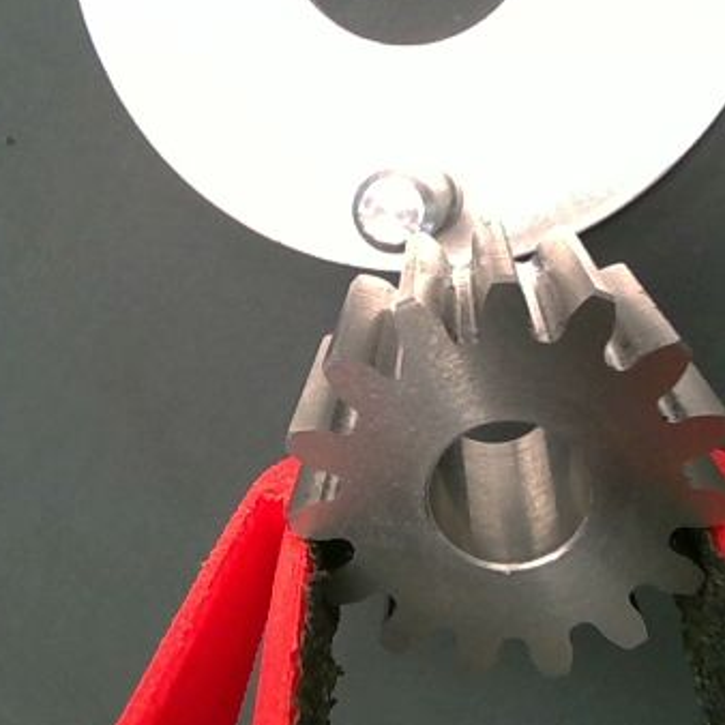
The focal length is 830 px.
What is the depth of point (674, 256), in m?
0.167
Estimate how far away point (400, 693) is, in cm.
19.3
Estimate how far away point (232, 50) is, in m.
0.168
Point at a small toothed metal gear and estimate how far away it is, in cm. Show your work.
Pixel: (430, 432)
Edges: (291, 430), (712, 465)
Span in pixels = √((712 − 291)² + (465 − 430)²) = 422 px
Real span ≈ 4.0 cm
Depth = focal length × real span / span in pixels = 830 × 4.0 / 422 = 7.9 cm
